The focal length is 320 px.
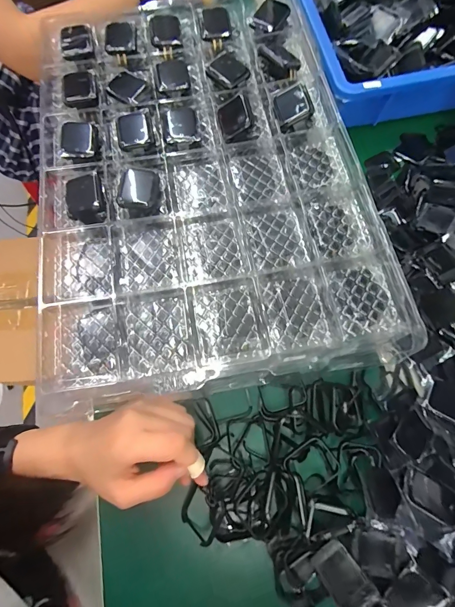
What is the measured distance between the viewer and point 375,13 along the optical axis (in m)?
0.377

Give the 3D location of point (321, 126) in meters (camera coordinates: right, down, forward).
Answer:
(0.096, -0.183, 0.324)

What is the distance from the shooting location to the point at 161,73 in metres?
0.338

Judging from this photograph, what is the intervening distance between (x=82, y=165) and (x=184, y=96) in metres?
0.133

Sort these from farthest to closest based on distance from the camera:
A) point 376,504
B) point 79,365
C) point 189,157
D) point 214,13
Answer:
1. point 214,13
2. point 189,157
3. point 376,504
4. point 79,365

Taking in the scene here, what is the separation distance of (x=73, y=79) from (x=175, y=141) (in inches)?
5.65

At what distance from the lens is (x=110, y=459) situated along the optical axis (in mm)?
251

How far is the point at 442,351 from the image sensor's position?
33.1cm

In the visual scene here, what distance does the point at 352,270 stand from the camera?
11.35 inches

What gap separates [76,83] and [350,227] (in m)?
0.324

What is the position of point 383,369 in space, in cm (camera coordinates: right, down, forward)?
(15.3, 6.3, 33.2)

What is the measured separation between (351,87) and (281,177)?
15.6 centimetres

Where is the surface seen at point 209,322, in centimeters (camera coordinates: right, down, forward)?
(-1.6, 1.4, 27.5)

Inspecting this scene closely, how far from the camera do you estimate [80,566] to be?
1.186 feet

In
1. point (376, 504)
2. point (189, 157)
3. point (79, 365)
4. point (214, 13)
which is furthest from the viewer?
point (214, 13)

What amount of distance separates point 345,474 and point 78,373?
0.838ft

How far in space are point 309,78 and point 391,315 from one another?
26.2cm

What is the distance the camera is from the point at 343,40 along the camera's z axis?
0.377 metres

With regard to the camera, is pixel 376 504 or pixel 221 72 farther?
pixel 221 72

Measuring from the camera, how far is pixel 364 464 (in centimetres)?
30.5

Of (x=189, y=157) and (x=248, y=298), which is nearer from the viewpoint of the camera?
(x=248, y=298)

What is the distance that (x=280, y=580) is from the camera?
290mm

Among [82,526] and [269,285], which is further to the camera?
[82,526]
